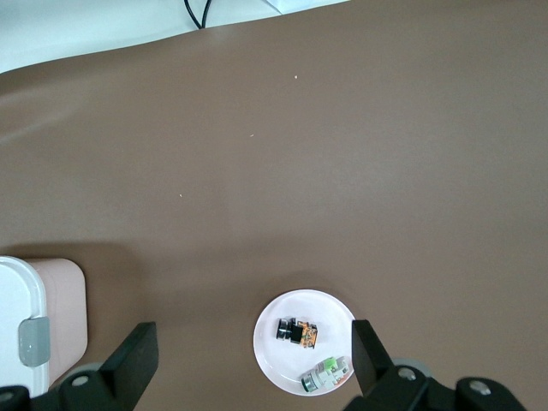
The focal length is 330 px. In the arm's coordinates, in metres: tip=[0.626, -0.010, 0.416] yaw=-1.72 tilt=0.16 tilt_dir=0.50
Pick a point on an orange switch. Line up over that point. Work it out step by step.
Orange switch: pixel (297, 333)
Going straight down, the gripper lands at: (291, 243)
Gap right in the picture ~ 0.009 m
Gap up in the picture ~ -0.148 m
Picture right, in the arm's axes = (cos(yaw), sin(yaw)) = (cos(-1.72), sin(-1.72)) = (-0.149, -0.989)
Picture up, in the arm's axes = (-sin(yaw), cos(yaw)) = (0.989, -0.149)
Move = gap right * picture right + gap up * picture up = 0.009 * (-0.149, -0.989) + (-0.148) * (0.989, -0.149) = (-0.148, 0.013) m
Target = tip + move = (0.626, -0.010) + (-0.148, 0.013) = (0.478, 0.003) m
Distance to move = sqrt((-0.148)**2 + 0.013**2) = 0.149 m
Already lined up (within 0.02 m)? 0.149 >= 0.02, so no
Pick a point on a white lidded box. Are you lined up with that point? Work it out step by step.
White lidded box: pixel (34, 324)
Going straight down, the gripper lands at: (291, 243)
Gap right in the picture ~ -0.351 m
Gap up in the picture ~ -0.096 m
Picture right, in the arm's axes = (cos(yaw), sin(yaw)) = (cos(-1.72), sin(-1.72)) = (-0.149, -0.989)
Picture up, in the arm's axes = (-sin(yaw), cos(yaw)) = (0.989, -0.149)
Move = gap right * picture right + gap up * picture up = -0.351 * (-0.149, -0.989) + (-0.096) * (0.989, -0.149) = (-0.043, 0.361) m
Target = tip + move = (0.626, -0.010) + (-0.043, 0.361) = (0.583, 0.351) m
Distance to move = sqrt((-0.043)**2 + 0.361**2) = 0.364 m
Lined up (within 0.02 m)? 0.364 >= 0.02, so no
